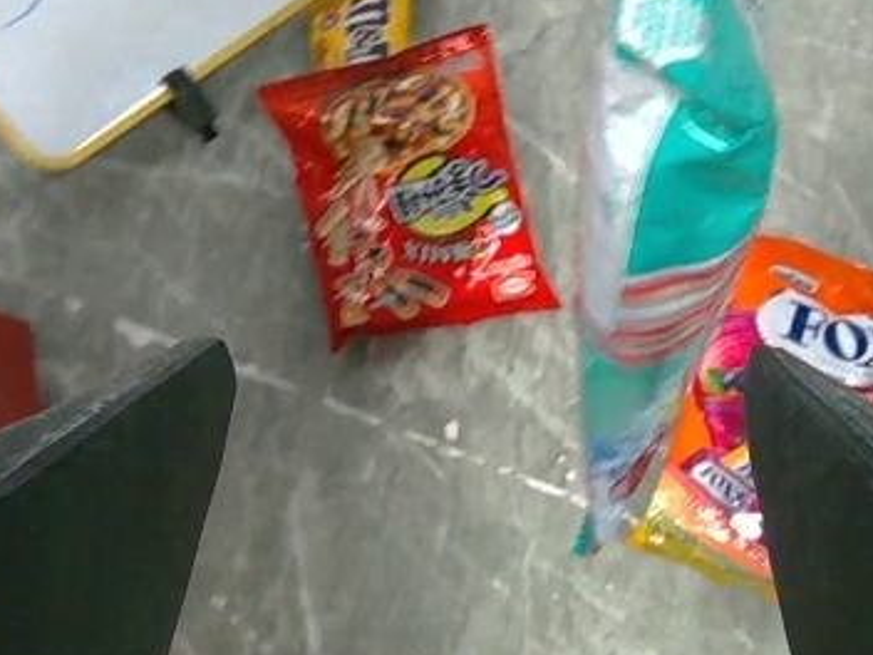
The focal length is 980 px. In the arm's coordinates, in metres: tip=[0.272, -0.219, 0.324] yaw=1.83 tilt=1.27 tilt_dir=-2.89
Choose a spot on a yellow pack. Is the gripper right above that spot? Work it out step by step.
Yellow pack: pixel (363, 23)
Where the gripper would land: (529, 569)
Offset right in the image ~ -0.088 m
Offset up in the image ~ 0.270 m
Image right, in the arm's axes = (cos(yaw), sin(yaw)) = (cos(1.83), sin(1.83)) = (-0.256, 0.967)
Image up, in the arm's axes = (-sin(yaw), cos(yaw)) = (-0.967, -0.256)
Move = offset right * image right + offset up * image up = -0.088 * (-0.256, 0.967) + 0.270 * (-0.967, -0.256) = (-0.239, -0.154) m
Target = tip + move = (0.272, -0.219) + (-0.239, -0.154) = (0.033, -0.373) m
Distance to move = sqrt((-0.239)**2 + (-0.154)**2) = 0.284 m
Lined up (within 0.02 m)? 0.284 >= 0.02, so no
